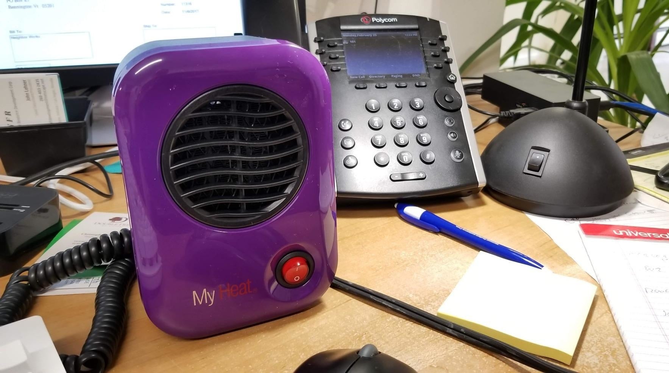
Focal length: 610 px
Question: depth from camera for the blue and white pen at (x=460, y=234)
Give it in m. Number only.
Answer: 0.444

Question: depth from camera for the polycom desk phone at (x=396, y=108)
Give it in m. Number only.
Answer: 0.506

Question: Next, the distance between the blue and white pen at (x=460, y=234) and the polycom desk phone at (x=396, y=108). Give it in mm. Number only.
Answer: 125

